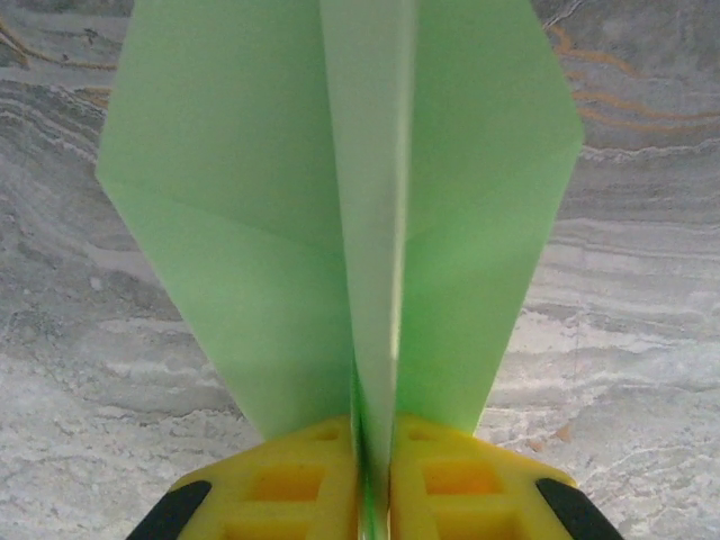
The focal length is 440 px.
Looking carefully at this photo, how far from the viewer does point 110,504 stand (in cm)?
10.6

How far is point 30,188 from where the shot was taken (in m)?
0.09

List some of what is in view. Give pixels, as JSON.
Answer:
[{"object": "paper plane", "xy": [338, 225]}]

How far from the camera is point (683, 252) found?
103mm

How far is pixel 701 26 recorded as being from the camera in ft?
0.30

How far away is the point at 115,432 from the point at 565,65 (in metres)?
0.13

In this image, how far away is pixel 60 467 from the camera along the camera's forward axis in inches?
4.07

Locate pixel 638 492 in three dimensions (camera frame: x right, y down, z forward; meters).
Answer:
(0.072, 0.059, 0.115)

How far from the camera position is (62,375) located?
0.10 meters

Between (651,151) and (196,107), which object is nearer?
(196,107)

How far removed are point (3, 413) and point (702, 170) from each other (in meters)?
0.17

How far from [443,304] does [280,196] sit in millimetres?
33

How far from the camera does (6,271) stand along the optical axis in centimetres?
9.4

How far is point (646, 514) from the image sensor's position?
117mm

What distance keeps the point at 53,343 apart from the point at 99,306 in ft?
0.05

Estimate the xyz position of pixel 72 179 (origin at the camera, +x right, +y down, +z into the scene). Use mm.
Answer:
(-61, -19, 91)
